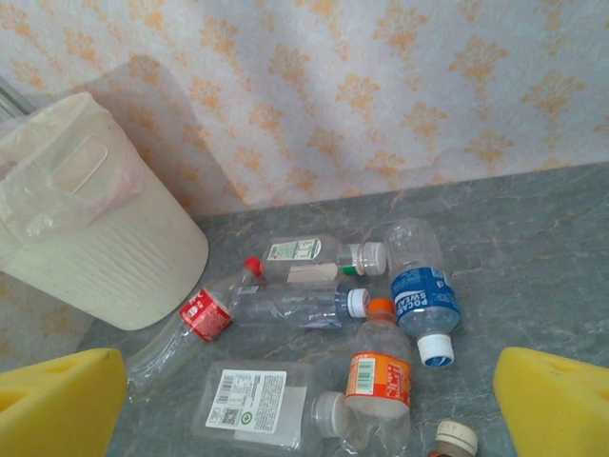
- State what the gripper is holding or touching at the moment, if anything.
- The gripper isn't holding anything; its yellow fingers are open and apart.
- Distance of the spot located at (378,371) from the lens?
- 340 mm
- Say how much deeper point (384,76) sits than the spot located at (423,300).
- 93 mm
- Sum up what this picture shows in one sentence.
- A gripper with yellow fingers is open over a group of discarded plastic bottles lying beside a lined waste bin.
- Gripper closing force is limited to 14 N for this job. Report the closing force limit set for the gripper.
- 14 N
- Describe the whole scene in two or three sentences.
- Several empty plastic bottles lie on a dark grey, marble-patterned surface next to a pale bin lined with a plastic bag. Behind them is a light wall with an orange floral pattern. Two yellow gripper fingers show at the lower left and right edges.
